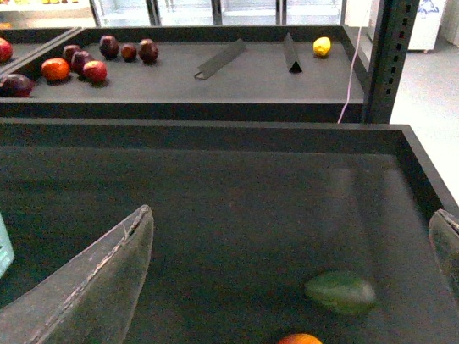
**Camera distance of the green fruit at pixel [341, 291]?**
It's roughly 18.0in from the lens.

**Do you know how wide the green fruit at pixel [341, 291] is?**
Around 2.3in, I'd say.

